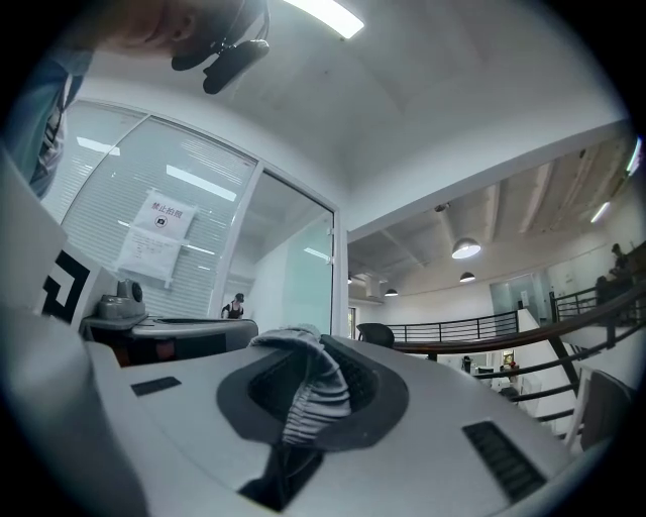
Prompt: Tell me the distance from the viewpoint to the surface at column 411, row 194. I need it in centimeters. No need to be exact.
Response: The surface at column 411, row 194 appears at a camera distance of 120 centimetres.

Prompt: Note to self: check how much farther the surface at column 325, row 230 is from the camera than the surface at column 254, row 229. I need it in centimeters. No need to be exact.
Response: The extra depth of the surface at column 325, row 230 over the surface at column 254, row 229 is 55 centimetres.

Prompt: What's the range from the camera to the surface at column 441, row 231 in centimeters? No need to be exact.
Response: Along the camera's viewing axis, the surface at column 441, row 231 is 358 centimetres out.

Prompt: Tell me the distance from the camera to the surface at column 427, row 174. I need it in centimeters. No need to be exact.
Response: The camera is separated from the surface at column 427, row 174 by 111 centimetres.

